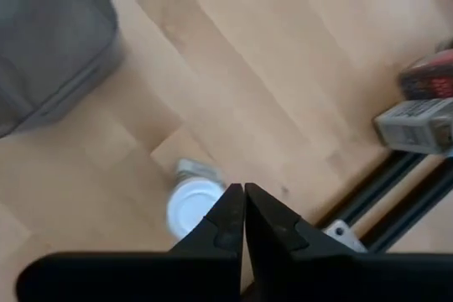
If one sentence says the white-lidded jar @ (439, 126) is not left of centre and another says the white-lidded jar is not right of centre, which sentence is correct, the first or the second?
the first

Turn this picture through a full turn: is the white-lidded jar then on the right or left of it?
right

